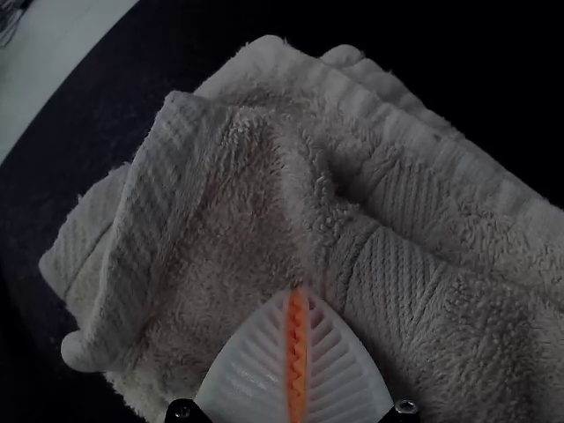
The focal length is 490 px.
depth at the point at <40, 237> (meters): 0.260
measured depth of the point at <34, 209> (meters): 0.278
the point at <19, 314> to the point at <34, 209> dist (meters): 0.072
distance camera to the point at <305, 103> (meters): 0.159
